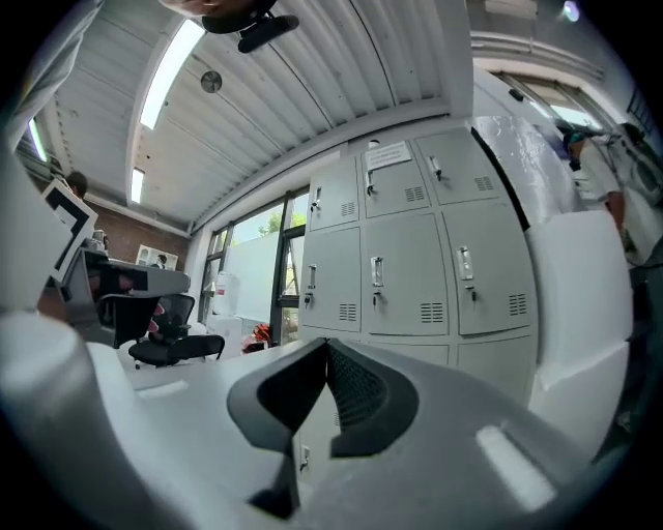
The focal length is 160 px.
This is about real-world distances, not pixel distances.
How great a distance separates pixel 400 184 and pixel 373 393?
0.686 m

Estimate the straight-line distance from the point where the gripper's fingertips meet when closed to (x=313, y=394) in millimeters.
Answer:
42

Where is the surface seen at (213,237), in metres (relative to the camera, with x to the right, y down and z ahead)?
(-2.614, -0.557, 3.031)

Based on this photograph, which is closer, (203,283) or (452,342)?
(452,342)

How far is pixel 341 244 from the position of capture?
0.631 m

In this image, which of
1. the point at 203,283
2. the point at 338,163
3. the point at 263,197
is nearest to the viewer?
the point at 338,163

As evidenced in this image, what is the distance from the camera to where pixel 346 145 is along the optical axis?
140.2 cm

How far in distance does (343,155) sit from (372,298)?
1475mm

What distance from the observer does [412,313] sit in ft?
1.442

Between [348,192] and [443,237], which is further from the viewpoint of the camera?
[348,192]

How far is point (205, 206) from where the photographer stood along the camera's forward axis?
2588mm

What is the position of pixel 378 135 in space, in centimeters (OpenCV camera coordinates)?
(48.0, -126.2, 126.1)

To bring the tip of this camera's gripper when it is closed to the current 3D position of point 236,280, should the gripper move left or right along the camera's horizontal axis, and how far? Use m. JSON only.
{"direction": "left", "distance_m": 0.892}

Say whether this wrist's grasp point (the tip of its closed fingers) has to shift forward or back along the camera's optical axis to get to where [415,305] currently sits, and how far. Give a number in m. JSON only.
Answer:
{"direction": "forward", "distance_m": 0.332}

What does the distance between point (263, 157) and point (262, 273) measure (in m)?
1.552

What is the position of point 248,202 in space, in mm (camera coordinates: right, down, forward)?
(-1298, -950, 2225)

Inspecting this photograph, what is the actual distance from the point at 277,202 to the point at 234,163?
2.752 feet

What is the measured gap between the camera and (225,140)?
139.6cm

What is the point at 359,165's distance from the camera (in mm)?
699

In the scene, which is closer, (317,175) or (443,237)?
(443,237)

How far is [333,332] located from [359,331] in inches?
4.17

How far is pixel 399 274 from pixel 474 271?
9.16 inches

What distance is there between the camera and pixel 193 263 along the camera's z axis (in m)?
2.715

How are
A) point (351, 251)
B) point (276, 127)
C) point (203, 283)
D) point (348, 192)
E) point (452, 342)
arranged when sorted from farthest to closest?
point (203, 283)
point (276, 127)
point (348, 192)
point (351, 251)
point (452, 342)

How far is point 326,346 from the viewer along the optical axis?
0.100m

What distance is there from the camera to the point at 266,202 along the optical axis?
2263 millimetres

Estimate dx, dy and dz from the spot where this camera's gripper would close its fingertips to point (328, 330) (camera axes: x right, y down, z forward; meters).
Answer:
(0.002, 0.210, 0.463)
